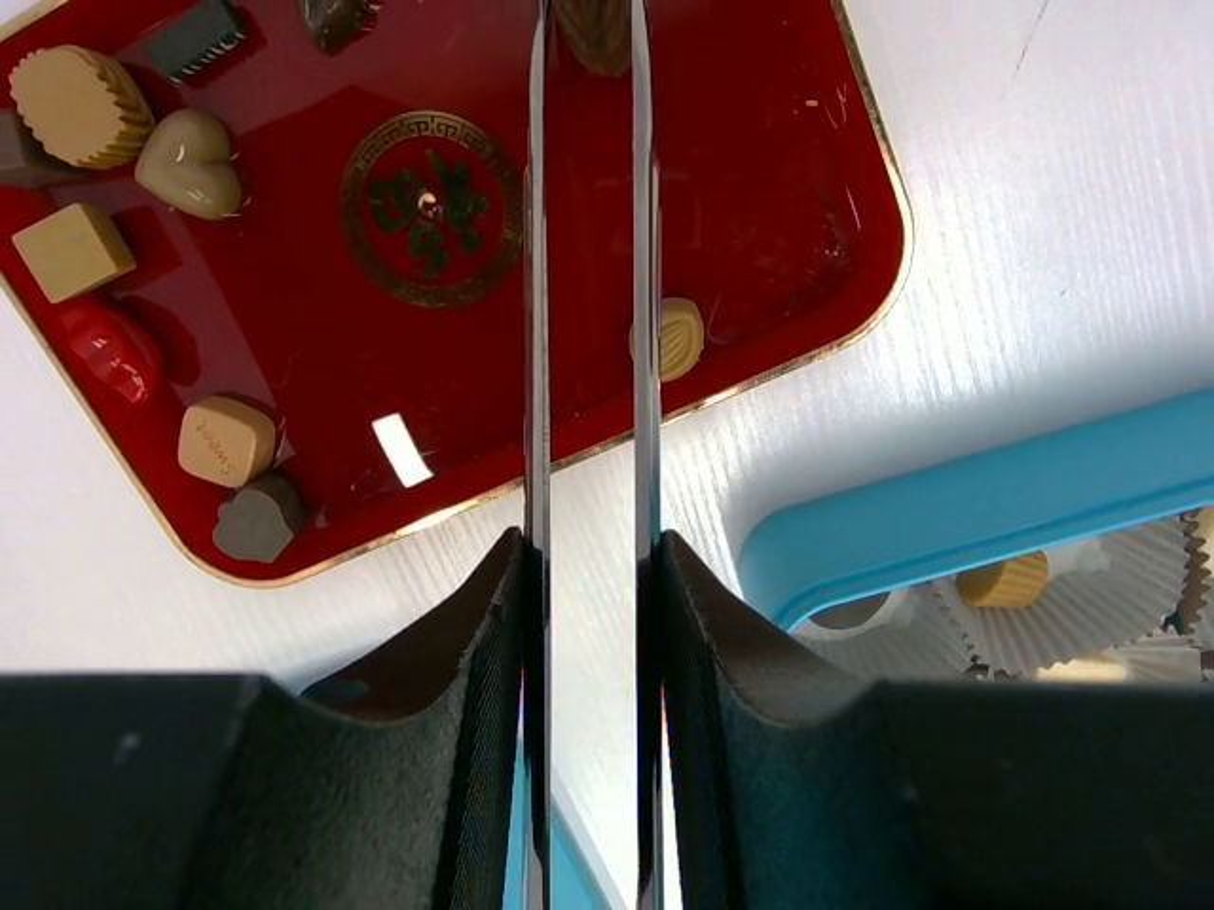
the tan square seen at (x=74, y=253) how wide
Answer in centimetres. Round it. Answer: It measures about 3 centimetres.
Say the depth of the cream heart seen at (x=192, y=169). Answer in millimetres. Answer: 205 millimetres.
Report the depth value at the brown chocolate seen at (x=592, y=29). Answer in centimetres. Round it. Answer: It's about 19 centimetres away.
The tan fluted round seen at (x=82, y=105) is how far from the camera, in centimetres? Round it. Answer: Its depth is about 19 centimetres.
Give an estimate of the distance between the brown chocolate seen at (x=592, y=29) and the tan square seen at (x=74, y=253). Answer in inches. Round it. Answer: It comes to 6 inches.
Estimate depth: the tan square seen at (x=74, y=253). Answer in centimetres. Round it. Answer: Depth: 21 centimetres.
